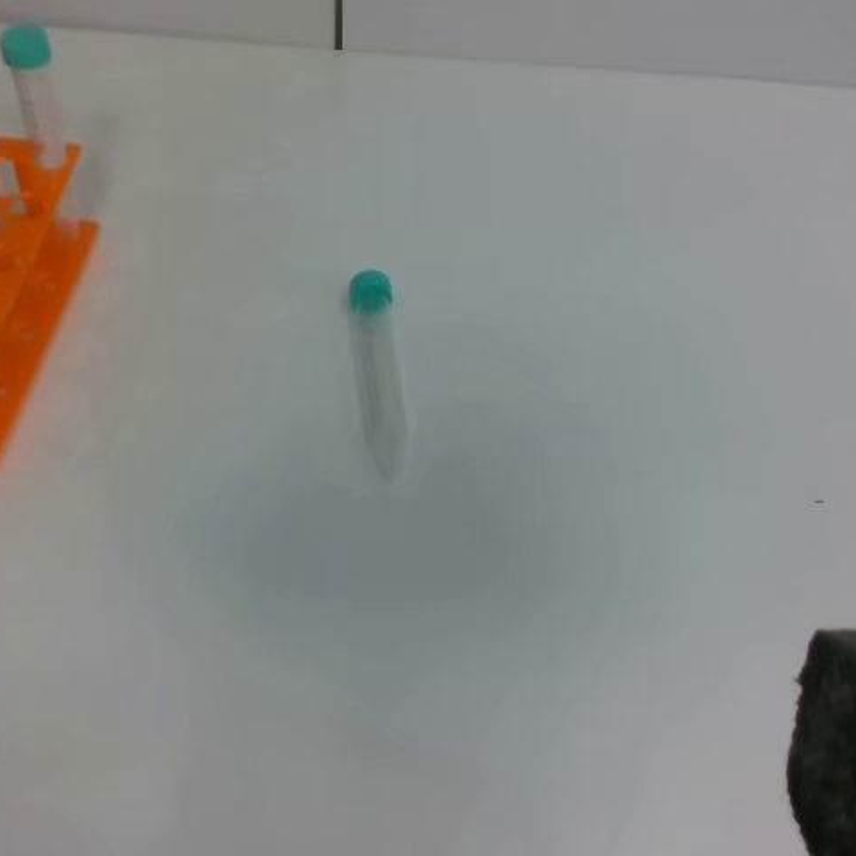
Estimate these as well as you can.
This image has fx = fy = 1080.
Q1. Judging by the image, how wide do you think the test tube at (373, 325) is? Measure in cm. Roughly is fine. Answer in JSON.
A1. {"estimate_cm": 2}

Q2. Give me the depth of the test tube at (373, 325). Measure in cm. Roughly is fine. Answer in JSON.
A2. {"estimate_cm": 49}

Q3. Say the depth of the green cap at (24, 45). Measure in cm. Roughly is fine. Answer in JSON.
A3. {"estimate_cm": 47}

